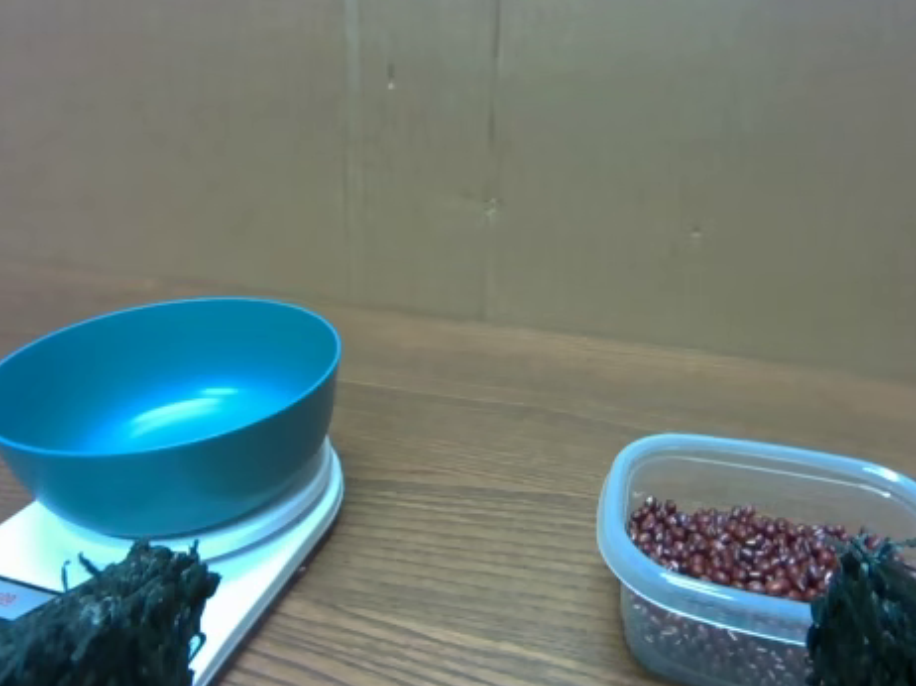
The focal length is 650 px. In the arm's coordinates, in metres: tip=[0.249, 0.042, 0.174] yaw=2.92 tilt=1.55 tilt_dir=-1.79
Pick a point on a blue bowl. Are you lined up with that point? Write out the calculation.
Blue bowl: at (151, 417)
Spot straight below the gripper: below the picture
Error right in the picture ~ -0.215 m
Error up in the picture ~ 0.254 m
Picture right, in the arm's axes = (cos(yaw), sin(yaw)) = (cos(2.92), sin(2.92)) = (-0.976, 0.220)
Picture up, in the arm's axes = (-sin(yaw), cos(yaw)) = (-0.220, -0.976)
Move = error right * picture right + error up * picture up = -0.215 * (-0.976, 0.220) + 0.254 * (-0.220, -0.976) = (0.154, -0.295) m
Goal = tip + move = (0.249, 0.042) + (0.154, -0.295) = (0.403, -0.253) m
Length of the move = sqrt(0.154**2 + (-0.295)**2) = 0.333 m
Lined up (within 0.02 m)? 0.333 >= 0.02, so no
